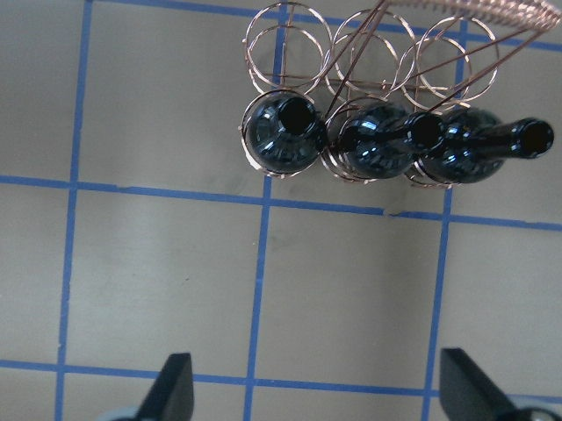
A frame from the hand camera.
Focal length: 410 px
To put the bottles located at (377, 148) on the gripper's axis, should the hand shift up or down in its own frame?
The gripper should go up.

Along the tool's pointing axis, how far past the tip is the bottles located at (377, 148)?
It's 0.189 meters.

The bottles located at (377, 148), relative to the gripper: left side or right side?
Right, I think.

